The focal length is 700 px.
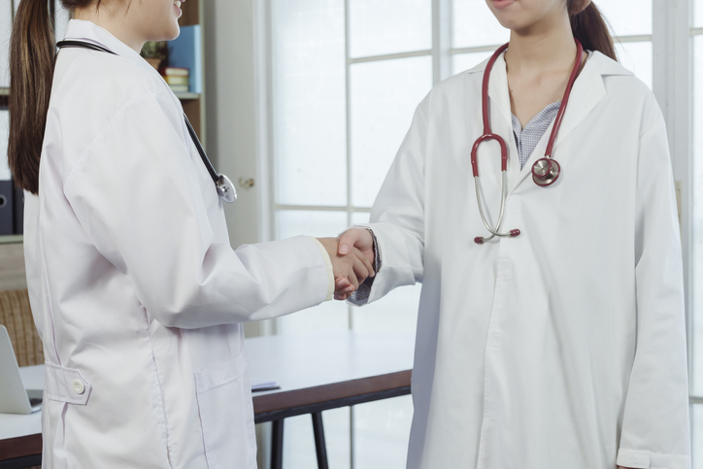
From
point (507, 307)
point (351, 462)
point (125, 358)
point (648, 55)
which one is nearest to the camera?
point (125, 358)

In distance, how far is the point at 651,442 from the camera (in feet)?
3.53

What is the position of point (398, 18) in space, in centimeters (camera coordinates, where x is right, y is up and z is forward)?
(18, 82, 266)

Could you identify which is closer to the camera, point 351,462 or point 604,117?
point 604,117

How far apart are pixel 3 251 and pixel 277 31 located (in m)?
1.46

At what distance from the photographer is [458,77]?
133cm

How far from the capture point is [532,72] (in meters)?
1.25

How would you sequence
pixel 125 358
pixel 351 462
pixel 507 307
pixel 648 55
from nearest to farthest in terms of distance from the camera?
pixel 125 358 < pixel 507 307 < pixel 648 55 < pixel 351 462

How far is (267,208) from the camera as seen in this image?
10.1 ft

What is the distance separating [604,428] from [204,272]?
0.68 metres

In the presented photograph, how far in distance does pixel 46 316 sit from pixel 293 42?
2196 mm

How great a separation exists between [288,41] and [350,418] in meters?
1.61

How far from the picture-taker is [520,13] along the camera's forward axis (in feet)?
3.83

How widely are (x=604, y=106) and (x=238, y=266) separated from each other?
657 millimetres

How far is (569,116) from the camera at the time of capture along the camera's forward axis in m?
1.16

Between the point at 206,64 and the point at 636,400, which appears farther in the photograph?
the point at 206,64

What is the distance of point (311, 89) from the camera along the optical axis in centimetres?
294

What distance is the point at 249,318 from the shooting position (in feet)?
3.29

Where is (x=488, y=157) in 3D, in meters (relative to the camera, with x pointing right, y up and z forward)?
(0.24, 0.13, 1.20)

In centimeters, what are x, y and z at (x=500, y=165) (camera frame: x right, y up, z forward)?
(25, 12, 120)

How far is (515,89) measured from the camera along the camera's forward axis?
1257 mm

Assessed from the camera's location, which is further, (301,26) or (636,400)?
(301,26)

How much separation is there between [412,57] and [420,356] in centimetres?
162
